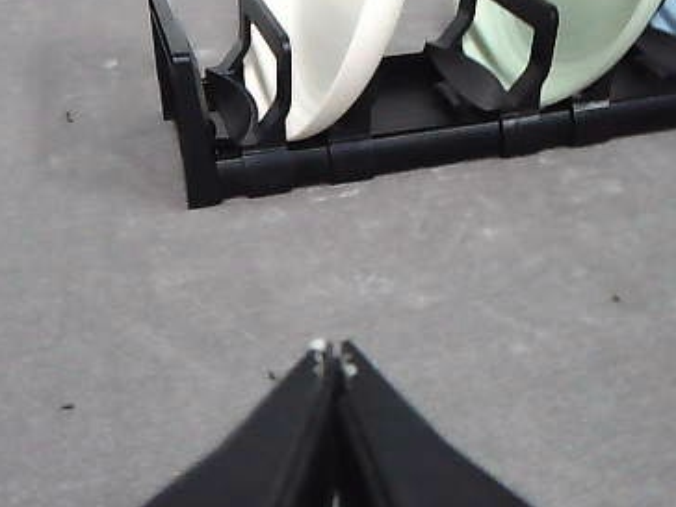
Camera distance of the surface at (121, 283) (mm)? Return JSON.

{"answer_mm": 368}

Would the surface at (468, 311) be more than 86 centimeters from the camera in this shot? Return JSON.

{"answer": false}

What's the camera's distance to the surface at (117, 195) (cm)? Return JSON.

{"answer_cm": 42.7}

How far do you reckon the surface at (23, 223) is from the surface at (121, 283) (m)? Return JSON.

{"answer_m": 0.074}

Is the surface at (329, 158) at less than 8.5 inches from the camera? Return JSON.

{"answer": false}

